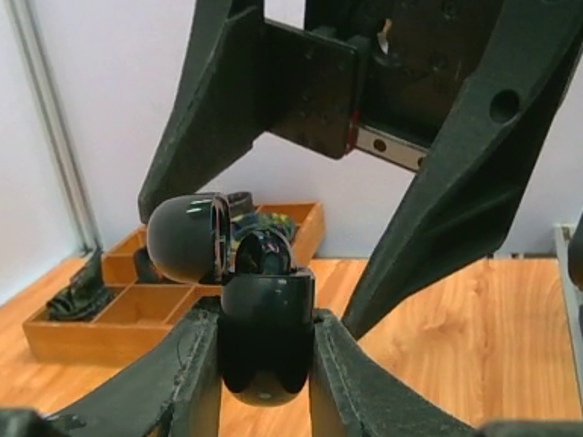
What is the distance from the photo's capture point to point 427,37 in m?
0.20

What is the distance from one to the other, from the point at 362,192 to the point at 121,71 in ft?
1.32

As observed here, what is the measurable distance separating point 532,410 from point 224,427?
0.25 metres

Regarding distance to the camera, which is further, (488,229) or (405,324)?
(405,324)

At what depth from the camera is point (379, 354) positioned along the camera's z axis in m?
0.57

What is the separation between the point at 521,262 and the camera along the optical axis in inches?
27.70

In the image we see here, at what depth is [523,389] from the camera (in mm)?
492

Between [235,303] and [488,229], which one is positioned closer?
[235,303]

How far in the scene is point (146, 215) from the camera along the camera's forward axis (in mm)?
212

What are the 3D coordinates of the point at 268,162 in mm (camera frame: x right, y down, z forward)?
(-34, -81, 869)

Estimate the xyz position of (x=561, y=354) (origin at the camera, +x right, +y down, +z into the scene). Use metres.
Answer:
(0.239, 0.121, 0.527)

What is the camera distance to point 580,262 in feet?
1.45

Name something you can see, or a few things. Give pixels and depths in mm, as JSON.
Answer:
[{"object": "black charging case", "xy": [262, 339], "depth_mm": 117}]

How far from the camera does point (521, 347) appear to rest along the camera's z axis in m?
0.55

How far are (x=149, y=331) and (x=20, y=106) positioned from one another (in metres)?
0.50

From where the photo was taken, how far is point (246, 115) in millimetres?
241

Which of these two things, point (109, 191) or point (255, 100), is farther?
point (109, 191)

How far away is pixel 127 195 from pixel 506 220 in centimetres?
83.0
